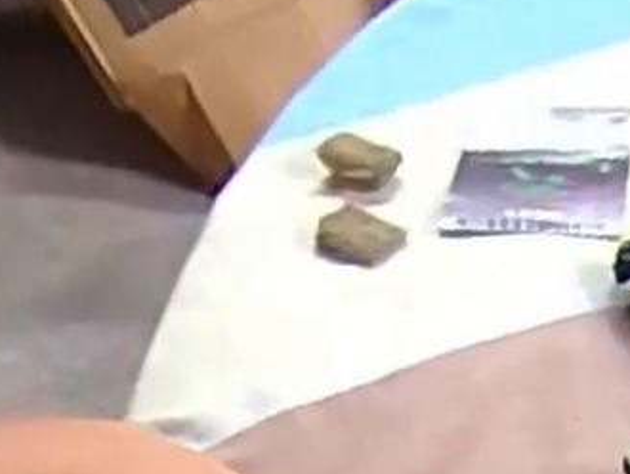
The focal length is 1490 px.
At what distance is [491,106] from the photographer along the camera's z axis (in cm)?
58.0

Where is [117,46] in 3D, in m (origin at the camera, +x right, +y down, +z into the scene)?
(-0.292, -0.280, 2.286)

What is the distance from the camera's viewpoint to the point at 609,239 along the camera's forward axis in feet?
1.588

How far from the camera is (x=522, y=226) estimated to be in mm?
514

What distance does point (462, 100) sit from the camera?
0.585 meters

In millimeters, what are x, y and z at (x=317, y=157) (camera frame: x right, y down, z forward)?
(1, -29, 550)

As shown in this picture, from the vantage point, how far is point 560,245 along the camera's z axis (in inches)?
19.71

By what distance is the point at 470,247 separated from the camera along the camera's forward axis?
1.676 ft

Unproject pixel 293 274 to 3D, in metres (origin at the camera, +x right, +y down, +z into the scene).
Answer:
(-0.007, 0.013, 0.511)

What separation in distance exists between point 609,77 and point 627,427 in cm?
20.8

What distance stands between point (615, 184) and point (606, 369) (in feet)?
0.312

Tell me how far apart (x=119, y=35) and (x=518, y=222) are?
182.4 cm

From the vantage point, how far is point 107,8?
90.17 inches

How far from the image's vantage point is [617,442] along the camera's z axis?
41.6cm

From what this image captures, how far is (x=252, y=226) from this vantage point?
53.2 cm
